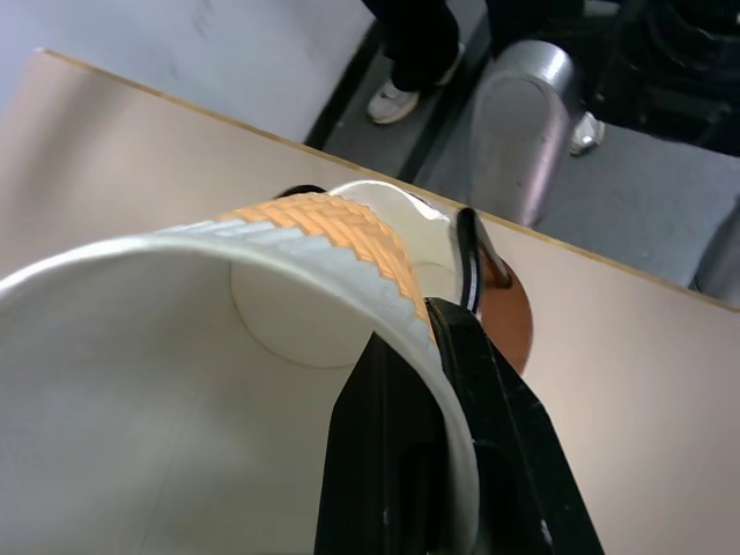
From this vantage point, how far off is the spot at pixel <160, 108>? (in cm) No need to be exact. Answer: Roughly 39 cm from the viewpoint.
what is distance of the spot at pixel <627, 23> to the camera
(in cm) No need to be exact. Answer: I'd estimate 30 cm.
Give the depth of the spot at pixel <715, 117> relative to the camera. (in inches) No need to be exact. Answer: Approximately 12 in.
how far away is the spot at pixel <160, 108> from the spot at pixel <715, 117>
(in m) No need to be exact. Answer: About 0.43 m.
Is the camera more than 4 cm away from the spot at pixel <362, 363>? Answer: Yep.
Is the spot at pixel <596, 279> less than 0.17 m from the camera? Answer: Nope.
